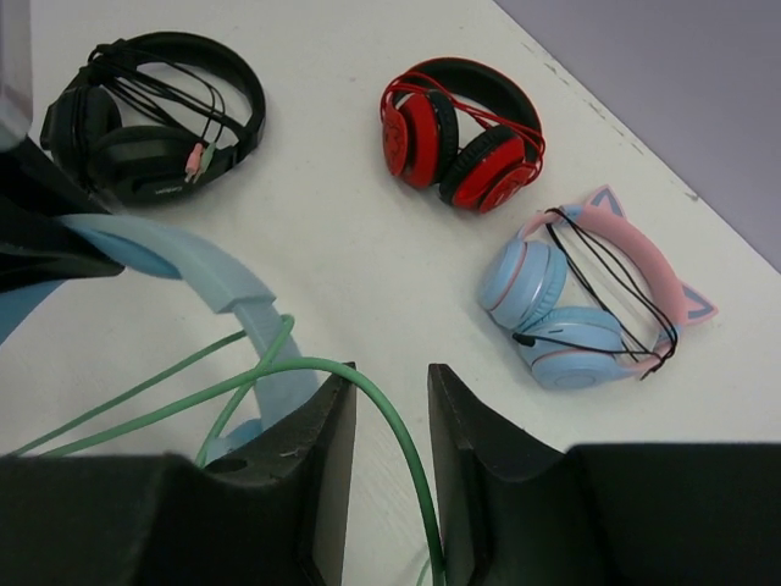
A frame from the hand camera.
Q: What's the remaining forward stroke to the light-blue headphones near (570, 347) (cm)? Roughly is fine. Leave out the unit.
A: 14
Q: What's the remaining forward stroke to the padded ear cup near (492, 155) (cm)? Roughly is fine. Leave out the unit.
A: 29
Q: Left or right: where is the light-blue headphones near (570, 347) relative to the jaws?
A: right
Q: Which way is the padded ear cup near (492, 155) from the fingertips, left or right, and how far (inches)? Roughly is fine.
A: right by 3
